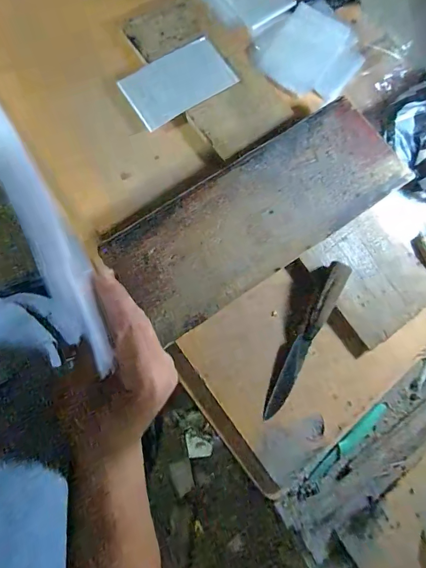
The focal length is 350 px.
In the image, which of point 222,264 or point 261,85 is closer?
point 222,264

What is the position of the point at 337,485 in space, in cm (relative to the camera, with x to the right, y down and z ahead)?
(17.8, 28.1, 56.7)

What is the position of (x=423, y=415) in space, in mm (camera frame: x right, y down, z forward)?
(320, 192, 590)

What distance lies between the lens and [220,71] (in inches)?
22.17

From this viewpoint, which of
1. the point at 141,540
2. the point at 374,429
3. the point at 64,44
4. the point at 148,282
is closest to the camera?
the point at 141,540

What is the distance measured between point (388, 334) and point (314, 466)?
0.719 feet

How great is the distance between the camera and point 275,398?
0.552 metres

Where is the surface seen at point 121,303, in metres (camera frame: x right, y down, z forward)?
(-0.060, 0.011, 0.235)

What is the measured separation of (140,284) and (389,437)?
0.438m

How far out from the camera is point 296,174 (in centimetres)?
54.0

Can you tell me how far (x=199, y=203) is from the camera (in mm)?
529

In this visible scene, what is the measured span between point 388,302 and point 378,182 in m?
0.186

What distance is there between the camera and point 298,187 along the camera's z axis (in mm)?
539

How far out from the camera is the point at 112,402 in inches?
11.76

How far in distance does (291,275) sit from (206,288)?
140 mm

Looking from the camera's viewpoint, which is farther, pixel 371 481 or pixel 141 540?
pixel 371 481

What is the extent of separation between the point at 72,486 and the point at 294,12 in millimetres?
793

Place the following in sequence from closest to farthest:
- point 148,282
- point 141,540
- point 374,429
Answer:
point 141,540 < point 148,282 < point 374,429

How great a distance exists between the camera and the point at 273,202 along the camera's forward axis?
0.537 meters

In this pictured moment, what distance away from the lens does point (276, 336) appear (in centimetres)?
56.0

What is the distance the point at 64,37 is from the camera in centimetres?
68.1

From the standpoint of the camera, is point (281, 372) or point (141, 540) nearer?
point (141, 540)

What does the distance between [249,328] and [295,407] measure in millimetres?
127
